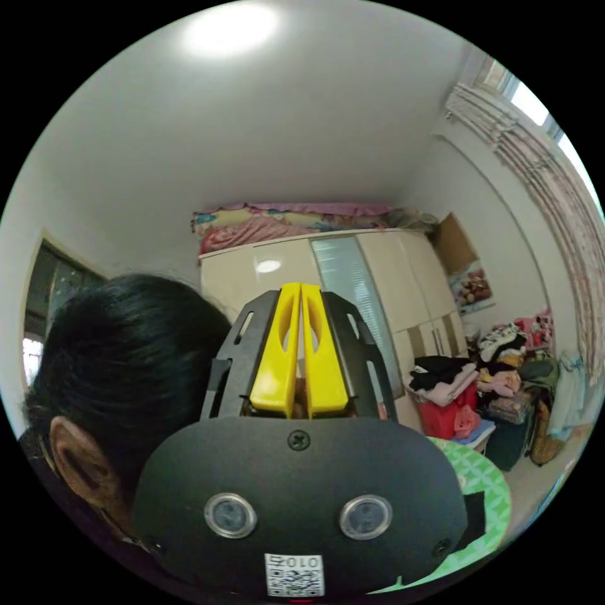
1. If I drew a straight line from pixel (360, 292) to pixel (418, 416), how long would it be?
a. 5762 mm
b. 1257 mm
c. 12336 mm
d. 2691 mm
b.
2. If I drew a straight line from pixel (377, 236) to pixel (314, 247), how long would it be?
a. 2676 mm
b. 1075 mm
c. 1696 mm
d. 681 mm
d.
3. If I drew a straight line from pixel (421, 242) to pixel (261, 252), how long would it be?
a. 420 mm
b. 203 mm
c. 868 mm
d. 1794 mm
d.
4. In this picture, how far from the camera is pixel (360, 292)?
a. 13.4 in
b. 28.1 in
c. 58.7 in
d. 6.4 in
c.
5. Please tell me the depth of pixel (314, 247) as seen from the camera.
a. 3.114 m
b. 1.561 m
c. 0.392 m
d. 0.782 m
b.
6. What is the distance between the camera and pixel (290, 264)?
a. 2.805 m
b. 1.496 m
b.
